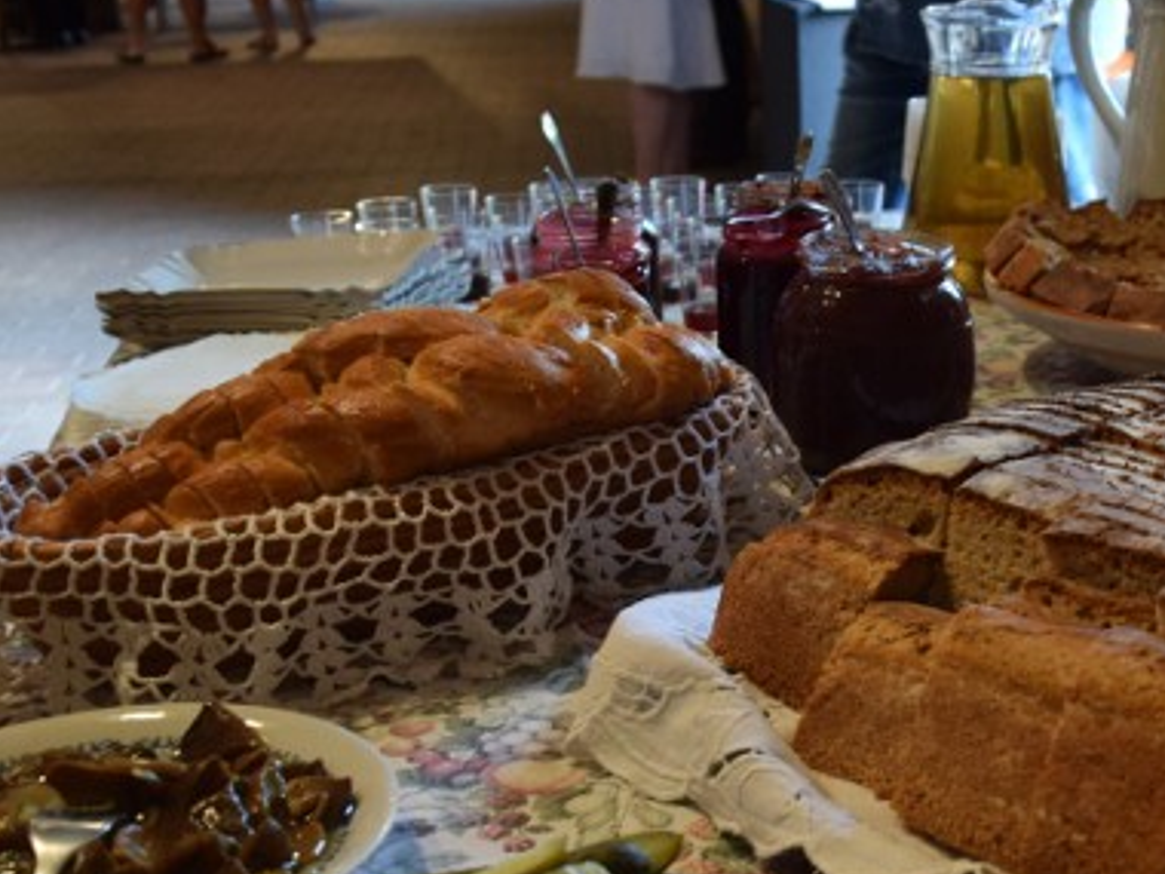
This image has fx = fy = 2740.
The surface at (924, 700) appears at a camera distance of 90.1 cm.
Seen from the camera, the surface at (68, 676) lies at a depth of 101.7 cm.
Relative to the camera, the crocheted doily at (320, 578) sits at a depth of 101.6 cm.
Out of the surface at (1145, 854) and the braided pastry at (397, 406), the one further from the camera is the braided pastry at (397, 406).
